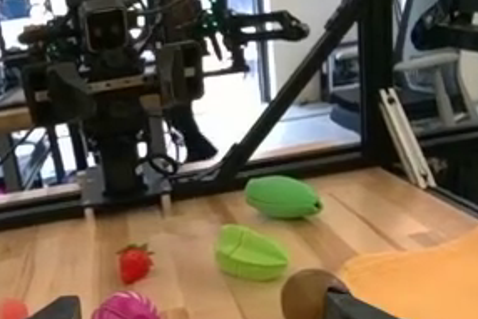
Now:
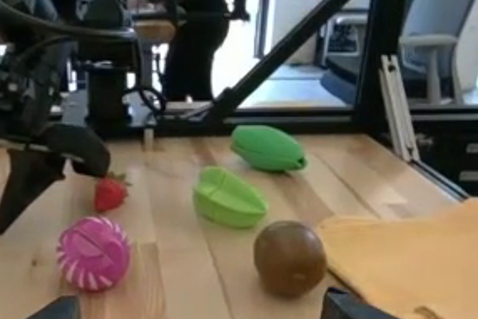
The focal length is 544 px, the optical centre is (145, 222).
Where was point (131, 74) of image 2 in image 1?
[142, 144]
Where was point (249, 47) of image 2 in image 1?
[256, 94]
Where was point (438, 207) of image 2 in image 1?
[461, 231]
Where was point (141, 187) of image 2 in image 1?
[164, 254]
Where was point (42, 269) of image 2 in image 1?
out of view
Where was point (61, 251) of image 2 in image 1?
out of view
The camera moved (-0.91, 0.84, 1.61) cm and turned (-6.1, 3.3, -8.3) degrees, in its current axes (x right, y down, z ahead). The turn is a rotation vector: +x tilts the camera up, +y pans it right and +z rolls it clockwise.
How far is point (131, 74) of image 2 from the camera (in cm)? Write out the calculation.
Match in image 1: (142, 144)
Lens distortion: small
Without the rotation = (142, 144) rotated by (6.1, -3.3, 8.3) degrees = (126, 82)
Shift in y = 82 - 74 = 8 px, too small to triangulate
Depth by eye ≈ 72.2 cm
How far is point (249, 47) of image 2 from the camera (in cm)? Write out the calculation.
Match in image 1: (256, 94)
Lens distortion: small
Without the rotation = (256, 94) rotated by (6.1, -3.3, 8.3) degrees = (248, 49)
Shift in y = 49 - 47 = 2 px, too small to triangulate
Depth by eye ≈ 386.3 cm
